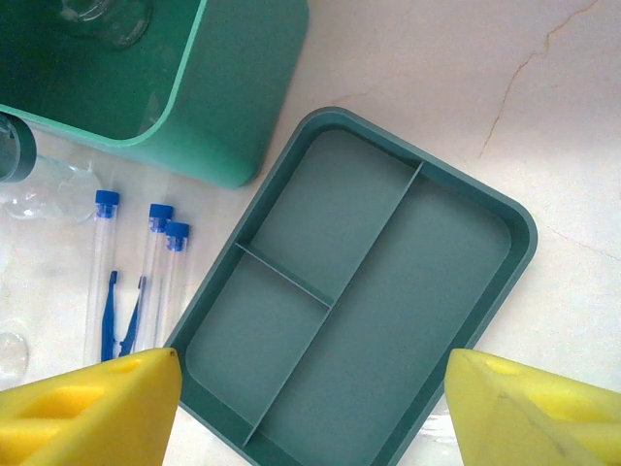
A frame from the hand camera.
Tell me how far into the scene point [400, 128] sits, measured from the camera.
The z-distance from the camera to point [400, 128] is 25.3 centimetres.
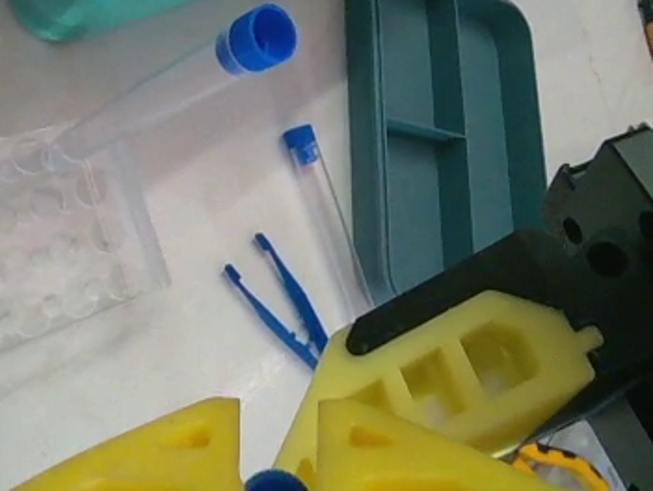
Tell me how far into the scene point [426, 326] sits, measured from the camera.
The z-distance from the camera to point [426, 326] is 12.2 centimetres.
